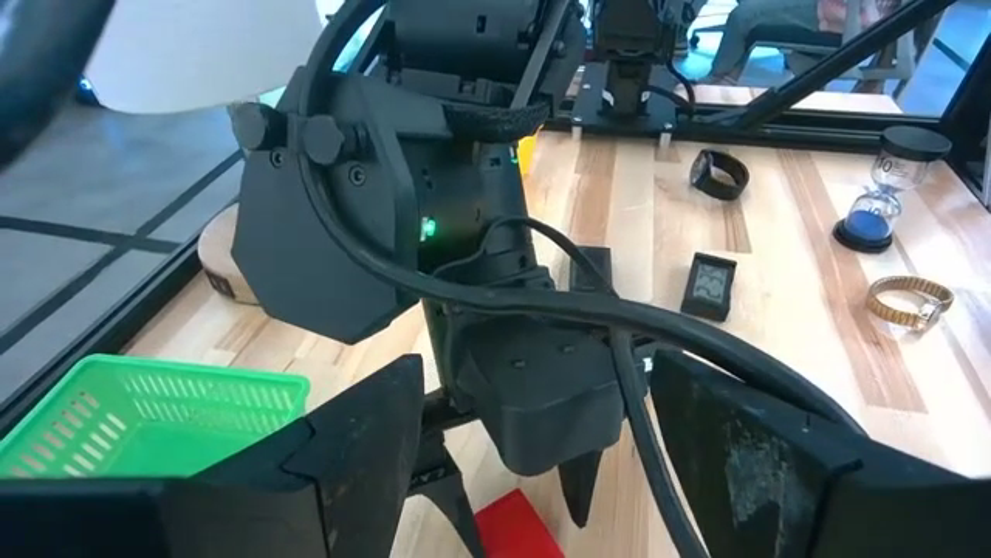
Q: Which should be considered closer to the gripper's fingertips, the green bin at [140, 417] or the red block at [514, 533]?
a: the red block b: the green bin
A: a: the red block
Q: I'm trying to figure out the layout here. Is the lamp shade at [191, 55] on the left or the right of the red block at [514, 533] in the photo?
a: left b: right
A: a: left
Q: Tell me whether the lamp shade at [191, 55] needs to go down or up in the image to reach the green bin at [140, 417].
a: up b: down
A: b: down
